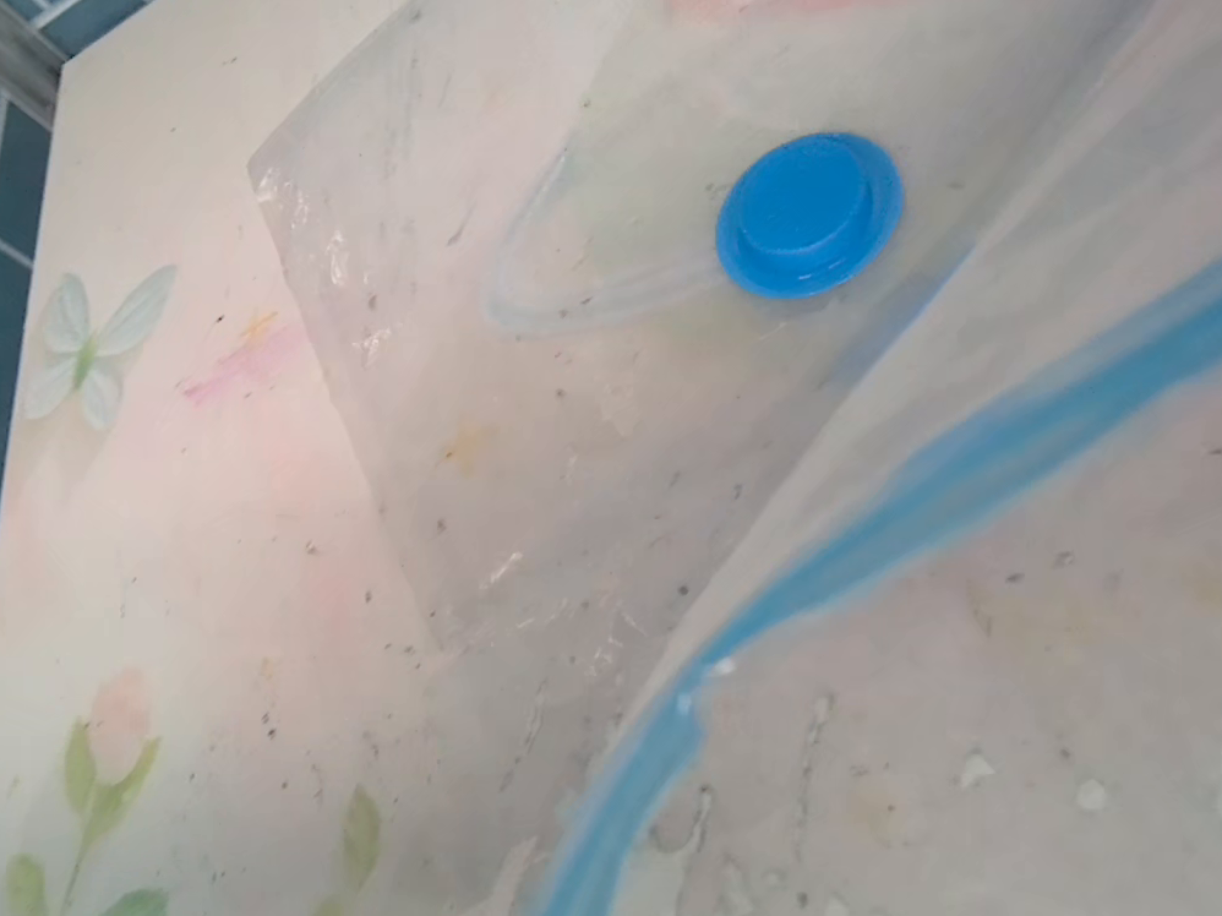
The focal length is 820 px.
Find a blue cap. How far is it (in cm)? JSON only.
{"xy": [813, 206], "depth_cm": 24.2}
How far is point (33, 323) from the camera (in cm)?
46.8
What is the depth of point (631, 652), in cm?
25.0
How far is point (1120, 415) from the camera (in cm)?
20.5
